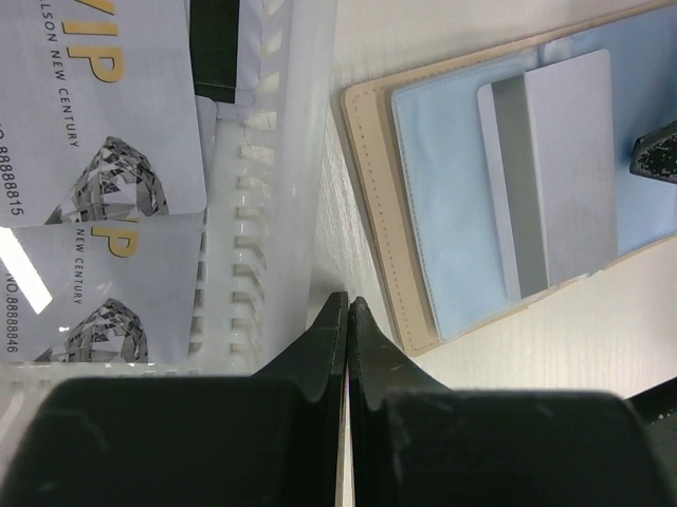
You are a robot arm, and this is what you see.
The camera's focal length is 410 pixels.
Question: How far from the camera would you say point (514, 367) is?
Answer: Approximately 19.4 centimeters.

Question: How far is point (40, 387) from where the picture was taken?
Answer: Depth: 13.0 centimeters.

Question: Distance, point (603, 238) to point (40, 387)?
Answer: 22.2 centimeters or so.

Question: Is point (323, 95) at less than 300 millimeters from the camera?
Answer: yes

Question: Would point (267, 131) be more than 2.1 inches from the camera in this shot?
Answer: yes

